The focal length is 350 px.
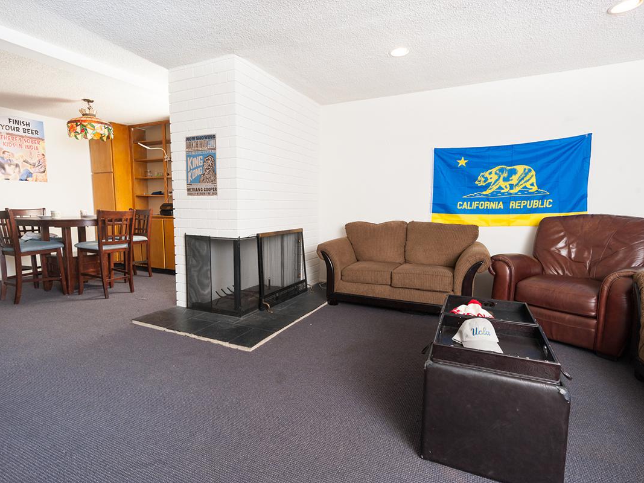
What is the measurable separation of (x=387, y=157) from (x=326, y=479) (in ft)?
11.3

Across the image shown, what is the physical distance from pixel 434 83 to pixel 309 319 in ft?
8.85

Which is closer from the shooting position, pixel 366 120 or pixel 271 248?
pixel 271 248

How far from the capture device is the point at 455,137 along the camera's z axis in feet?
12.3

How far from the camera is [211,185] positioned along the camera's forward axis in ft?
10.3

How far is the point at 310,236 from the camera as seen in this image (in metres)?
4.37

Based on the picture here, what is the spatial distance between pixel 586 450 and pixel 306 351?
1544 millimetres

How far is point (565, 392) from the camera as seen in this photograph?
1.20m

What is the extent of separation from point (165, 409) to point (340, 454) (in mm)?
912

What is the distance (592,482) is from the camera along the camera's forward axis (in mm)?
1316

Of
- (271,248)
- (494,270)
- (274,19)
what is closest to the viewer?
(274,19)

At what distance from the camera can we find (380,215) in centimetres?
417

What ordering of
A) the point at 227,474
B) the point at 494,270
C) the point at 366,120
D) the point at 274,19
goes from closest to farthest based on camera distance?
the point at 227,474 < the point at 274,19 < the point at 494,270 < the point at 366,120

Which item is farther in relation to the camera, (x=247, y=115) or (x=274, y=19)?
(x=247, y=115)

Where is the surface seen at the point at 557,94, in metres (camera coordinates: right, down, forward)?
(2.23, -1.39, 3.34)

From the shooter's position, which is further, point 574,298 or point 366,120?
point 366,120

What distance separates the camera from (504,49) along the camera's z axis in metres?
2.82

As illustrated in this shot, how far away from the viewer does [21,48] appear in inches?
110

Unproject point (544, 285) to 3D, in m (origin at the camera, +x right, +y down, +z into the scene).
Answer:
(1.65, 0.33, 2.62)

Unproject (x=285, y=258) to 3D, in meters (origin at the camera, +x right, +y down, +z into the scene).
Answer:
(-0.41, 0.18, 3.78)

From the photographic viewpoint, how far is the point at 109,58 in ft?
10.6

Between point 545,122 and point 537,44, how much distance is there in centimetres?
92

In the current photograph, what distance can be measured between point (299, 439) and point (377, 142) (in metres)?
3.39
